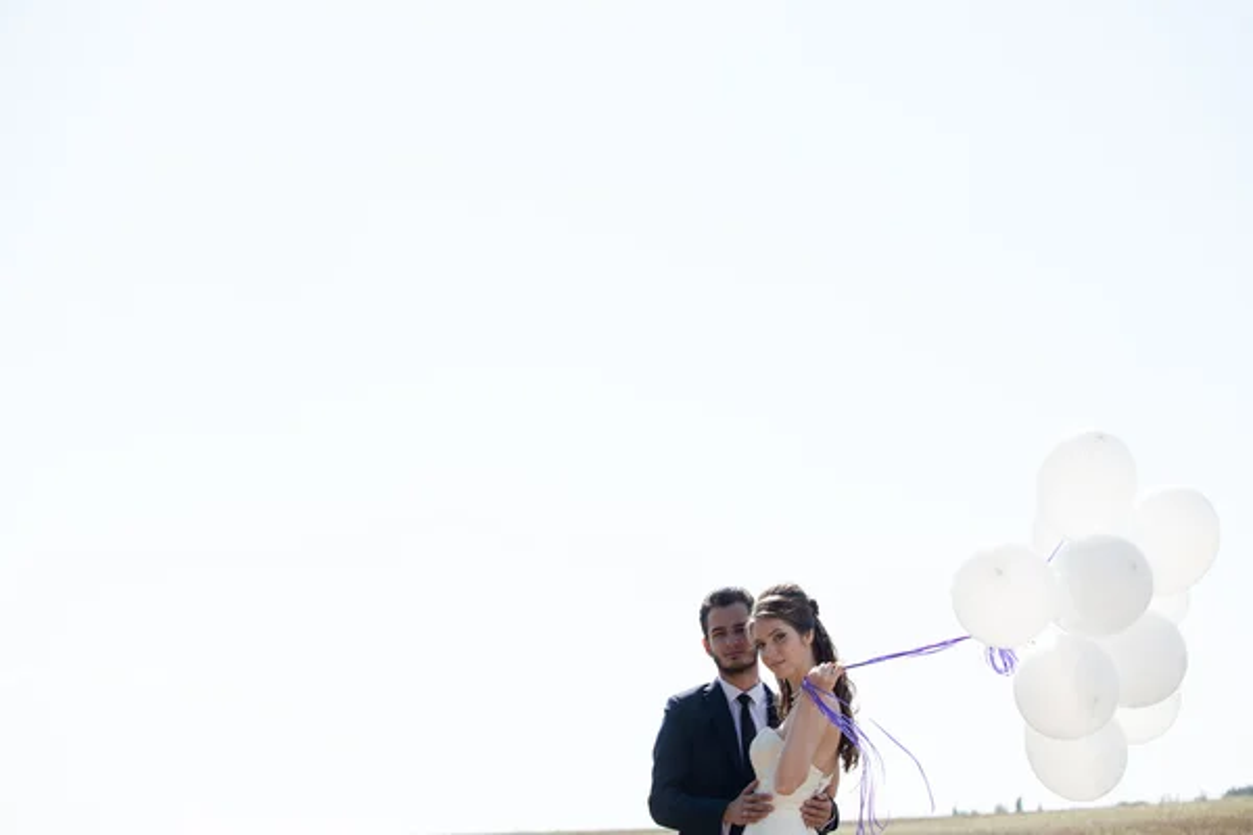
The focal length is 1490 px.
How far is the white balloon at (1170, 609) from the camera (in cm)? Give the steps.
Edge pixels: (1149, 608), (1189, 608)
Actual size ≈ 23.8 cm
Apparent size = 1189 - 1149 = 40 px
Distance from the camera = focal length × actual size / apparent size = 1490 × 23.8 / 40 = 886.5 cm
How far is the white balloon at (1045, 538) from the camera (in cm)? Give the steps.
Edge pixels: (1033, 522), (1059, 547)
Actual size ≈ 21.2 cm
Apparent size = √((1059 - 1033)² + (547 - 522)²) = 36 px
Distance from the camera = focal length × actual size / apparent size = 1490 × 21.2 / 36 = 877.4 cm
